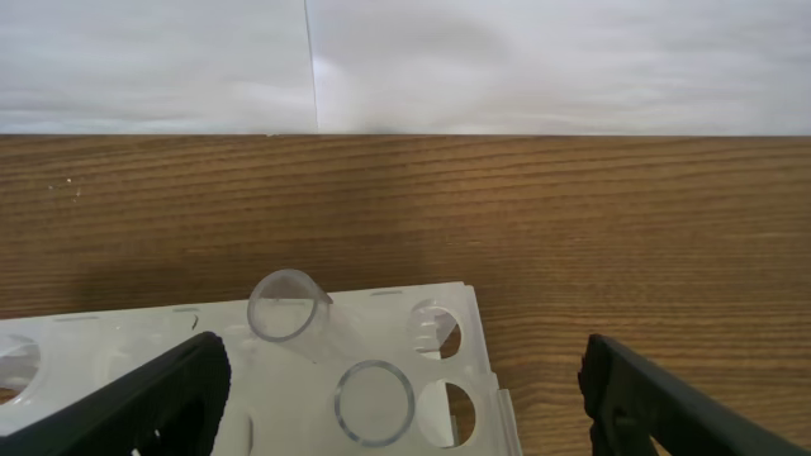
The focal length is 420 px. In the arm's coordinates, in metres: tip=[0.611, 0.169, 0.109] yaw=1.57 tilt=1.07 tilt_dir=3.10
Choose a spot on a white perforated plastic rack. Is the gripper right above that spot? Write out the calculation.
White perforated plastic rack: pixel (338, 394)
Going straight down, the gripper lands at: (397, 386)
Error right in the picture ≈ -0.017 m
Error up in the picture ≈ -0.003 m
Picture right, in the arm's axes = (cos(yaw), sin(yaw)) = (cos(1.57), sin(1.57)) = (0.001, 1.000)
Picture up, in the arm's axes = (-sin(yaw), cos(yaw)) = (-1.000, 0.001)
Move = error right × picture right + error up × picture up = -0.017 × (0.001, 1.000) + (-0.003) × (-1.000, 0.001) = (0.003, -0.017) m
Goal = tip + move = (0.611, 0.169) + (0.003, -0.017) = (0.614, 0.152) m
Length of the move = √(0.003² + (-0.017)²) = 0.017 m
Lined up (within 0.02 m)? 0.017 < 0.02, so yes
